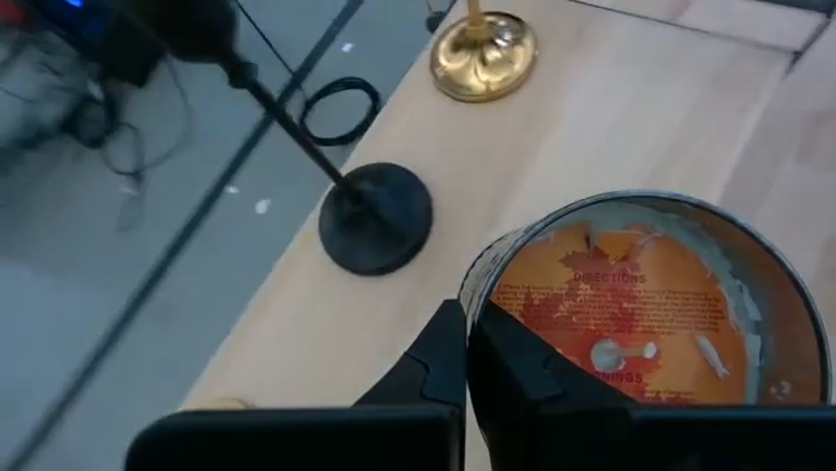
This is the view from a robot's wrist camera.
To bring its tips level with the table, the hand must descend 10.8 cm.
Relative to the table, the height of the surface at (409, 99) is 0.0 cm.
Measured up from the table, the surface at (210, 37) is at 14.3 cm.
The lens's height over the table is 21.7 cm.
